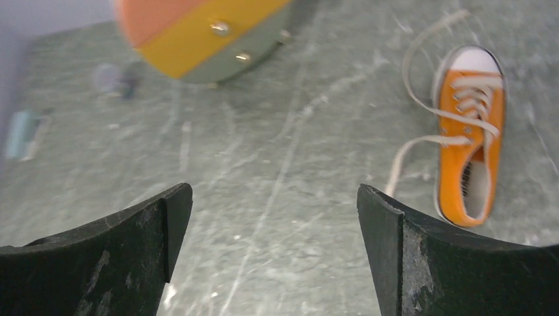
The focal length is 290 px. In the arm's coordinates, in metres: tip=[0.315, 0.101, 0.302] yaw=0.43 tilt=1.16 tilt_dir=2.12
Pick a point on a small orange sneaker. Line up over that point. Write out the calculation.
Small orange sneaker: pixel (471, 155)
Spot straight below the gripper: (336, 221)
Offset right in the image ≈ 0.174 m
Offset up in the image ≈ 0.073 m
Image right, in the arm's axes = (cos(yaw), sin(yaw)) = (cos(0.43), sin(0.43)) = (0.909, 0.417)
Image up, in the arm's axes = (-sin(yaw), cos(yaw)) = (-0.417, 0.909)
Move = offset right · image right + offset up · image up = 0.174 · (0.909, 0.417) + 0.073 · (-0.417, 0.909) = (0.128, 0.139) m
Goal = tip + move = (0.315, 0.101) + (0.128, 0.139) = (0.443, 0.240) m
Distance to move = √(0.128² + 0.139²) = 0.189 m
Lined up already (within 0.02 m)? 0.189 ≥ 0.02, so no
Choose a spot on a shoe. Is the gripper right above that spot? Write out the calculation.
Shoe: pixel (451, 172)
Spot straight below the gripper: (336, 221)
Offset right in the image ≈ 0.149 m
Offset up in the image ≈ 0.052 m
Image right, in the arm's axes = (cos(yaw), sin(yaw)) = (cos(0.43), sin(0.43)) = (0.909, 0.417)
Image up, in the arm's axes = (-sin(yaw), cos(yaw)) = (-0.417, 0.909)
Move = offset right · image right + offset up · image up = 0.149 · (0.909, 0.417) + 0.052 · (-0.417, 0.909) = (0.114, 0.109) m
Goal = tip + move = (0.315, 0.101) + (0.114, 0.109) = (0.429, 0.210) m
Distance to move = √(0.114² + 0.109²) = 0.158 m
Lined up (within 0.02 m)? 0.158 ≥ 0.02, so no
